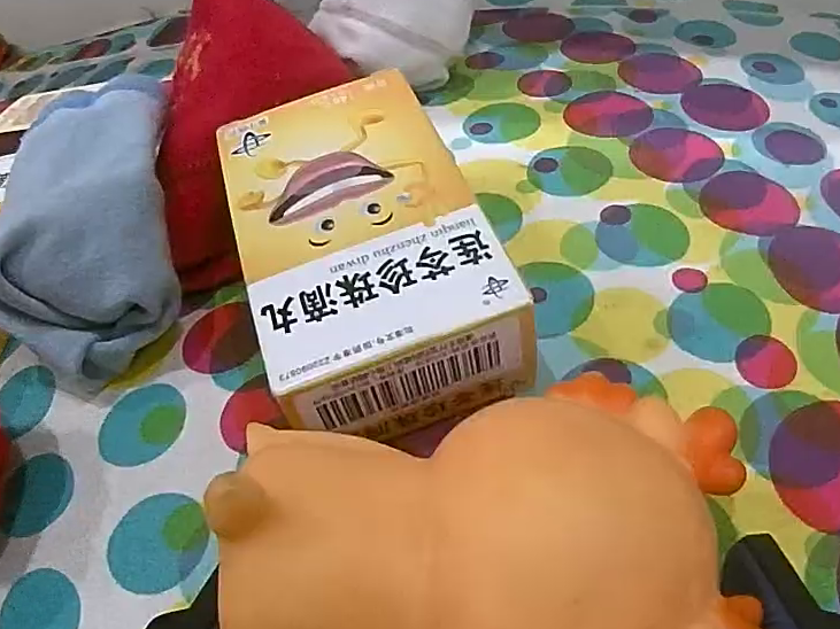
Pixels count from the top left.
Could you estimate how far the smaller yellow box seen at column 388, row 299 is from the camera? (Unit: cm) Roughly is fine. 13 centimeters.
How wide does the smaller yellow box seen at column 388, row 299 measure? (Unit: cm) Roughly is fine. 5 centimeters.
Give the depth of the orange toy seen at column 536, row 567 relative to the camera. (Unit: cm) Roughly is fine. 8 centimeters.
